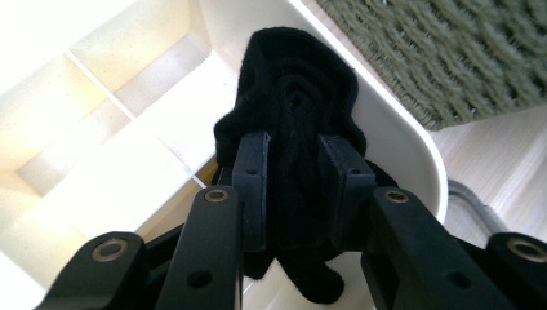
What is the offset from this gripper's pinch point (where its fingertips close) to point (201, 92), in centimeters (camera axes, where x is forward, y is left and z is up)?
(4.1, 4.9, 3.6)

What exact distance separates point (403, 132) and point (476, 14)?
70mm

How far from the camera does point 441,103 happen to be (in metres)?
0.159

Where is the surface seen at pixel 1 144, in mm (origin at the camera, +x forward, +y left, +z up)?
(110, 107, 4)

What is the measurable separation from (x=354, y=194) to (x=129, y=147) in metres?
0.117

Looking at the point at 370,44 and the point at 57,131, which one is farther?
the point at 370,44

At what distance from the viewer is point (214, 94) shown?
0.154 meters

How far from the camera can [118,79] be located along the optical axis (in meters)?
0.136

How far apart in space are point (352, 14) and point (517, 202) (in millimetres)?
166

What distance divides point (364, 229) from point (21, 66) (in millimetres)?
173

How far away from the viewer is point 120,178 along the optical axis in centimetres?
13.9

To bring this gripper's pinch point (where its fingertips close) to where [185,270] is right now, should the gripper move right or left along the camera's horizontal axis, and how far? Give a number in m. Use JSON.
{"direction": "left", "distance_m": 0.026}

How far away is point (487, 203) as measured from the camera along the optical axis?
18.2 centimetres

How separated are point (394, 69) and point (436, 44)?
31 mm

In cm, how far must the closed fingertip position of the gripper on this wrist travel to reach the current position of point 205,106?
6.8

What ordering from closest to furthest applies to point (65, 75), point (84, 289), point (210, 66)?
1. point (84, 289)
2. point (65, 75)
3. point (210, 66)

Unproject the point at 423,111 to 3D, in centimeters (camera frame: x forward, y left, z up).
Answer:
(17.2, -9.3, 2.7)

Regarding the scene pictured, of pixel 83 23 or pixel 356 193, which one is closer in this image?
pixel 356 193

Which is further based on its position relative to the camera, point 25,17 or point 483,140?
point 483,140

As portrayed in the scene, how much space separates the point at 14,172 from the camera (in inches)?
5.07

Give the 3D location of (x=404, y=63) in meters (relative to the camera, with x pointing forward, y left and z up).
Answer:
(0.158, -0.074, 0.052)

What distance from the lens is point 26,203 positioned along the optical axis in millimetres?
119

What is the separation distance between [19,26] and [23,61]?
0.058ft

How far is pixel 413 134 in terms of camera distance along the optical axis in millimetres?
88

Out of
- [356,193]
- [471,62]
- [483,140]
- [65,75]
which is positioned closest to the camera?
[356,193]

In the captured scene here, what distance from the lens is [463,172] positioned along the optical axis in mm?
182

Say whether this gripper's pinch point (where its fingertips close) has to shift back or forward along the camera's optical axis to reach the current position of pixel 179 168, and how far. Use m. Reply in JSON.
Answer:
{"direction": "forward", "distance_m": 0.034}
